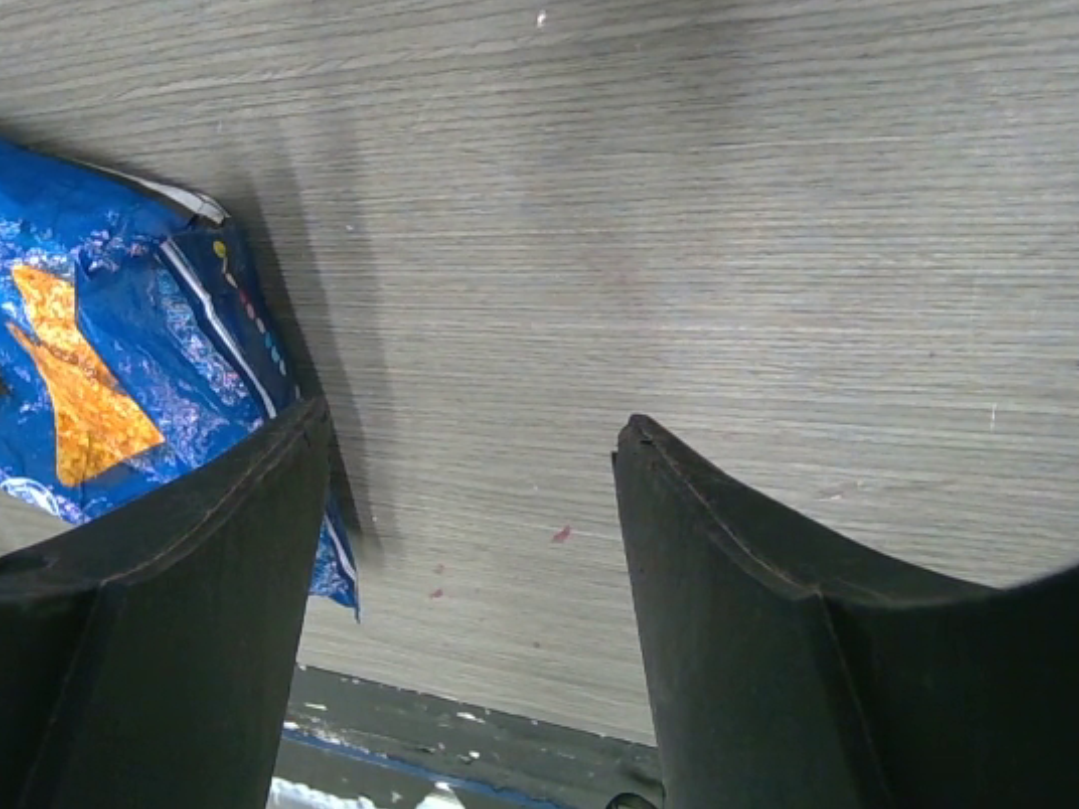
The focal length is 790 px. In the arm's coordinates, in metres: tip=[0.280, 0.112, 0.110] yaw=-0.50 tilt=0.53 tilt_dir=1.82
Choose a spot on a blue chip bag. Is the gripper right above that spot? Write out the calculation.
Blue chip bag: pixel (53, 320)
Where the gripper would land: (597, 246)
Offset right in the image ≈ -0.195 m
Offset up in the image ≈ -0.050 m
Image right, in the arm's axes = (cos(yaw), sin(yaw)) = (cos(-0.50), sin(-0.50)) = (0.878, -0.479)
Image up, in the arm's axes = (-sin(yaw), cos(yaw)) = (0.479, 0.878)
Move = offset right × image right + offset up × image up = -0.195 × (0.878, -0.479) + (-0.050) × (0.479, 0.878) = (-0.195, 0.050) m
Goal = tip + move = (0.280, 0.112) + (-0.195, 0.050) = (0.085, 0.162) m
Distance to move = √((-0.195)² + 0.050²) = 0.201 m
Lined up (within 0.02 m)? 0.201 ≥ 0.02, so no
